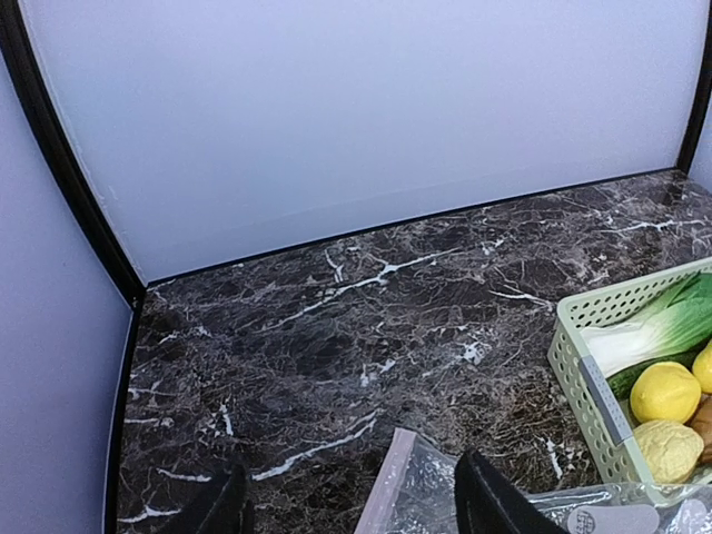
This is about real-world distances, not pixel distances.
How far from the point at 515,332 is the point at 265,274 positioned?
13.04 inches

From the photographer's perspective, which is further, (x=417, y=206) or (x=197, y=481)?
(x=417, y=206)

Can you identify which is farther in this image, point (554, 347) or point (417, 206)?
point (417, 206)

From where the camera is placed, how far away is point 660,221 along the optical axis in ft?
1.634

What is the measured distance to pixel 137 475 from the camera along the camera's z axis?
1.020ft

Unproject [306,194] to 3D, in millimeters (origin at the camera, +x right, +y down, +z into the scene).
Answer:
(-57, -106, 536)

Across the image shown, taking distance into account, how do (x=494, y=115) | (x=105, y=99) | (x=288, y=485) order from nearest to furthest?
(x=288, y=485)
(x=105, y=99)
(x=494, y=115)

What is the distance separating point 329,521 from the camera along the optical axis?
0.899 feet

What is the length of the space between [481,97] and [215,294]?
1.537 feet

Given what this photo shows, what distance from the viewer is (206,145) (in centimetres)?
45.7

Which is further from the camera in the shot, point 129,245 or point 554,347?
point 129,245

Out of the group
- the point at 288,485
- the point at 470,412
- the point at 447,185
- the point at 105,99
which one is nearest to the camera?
the point at 288,485

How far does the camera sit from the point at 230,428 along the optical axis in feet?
1.147

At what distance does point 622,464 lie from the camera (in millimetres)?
213

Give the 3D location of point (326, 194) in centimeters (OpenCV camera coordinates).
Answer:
(-2.9, -10.7, 54.3)

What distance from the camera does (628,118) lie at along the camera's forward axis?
0.556 m

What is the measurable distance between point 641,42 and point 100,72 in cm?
85.5

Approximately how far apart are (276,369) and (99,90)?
0.406m

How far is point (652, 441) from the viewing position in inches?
8.44

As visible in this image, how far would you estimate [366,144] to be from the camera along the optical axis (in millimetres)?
507

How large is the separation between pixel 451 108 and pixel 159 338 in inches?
19.92

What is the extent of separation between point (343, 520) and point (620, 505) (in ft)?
0.722

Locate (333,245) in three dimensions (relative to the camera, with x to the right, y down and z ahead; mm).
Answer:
(-19, -33, 549)
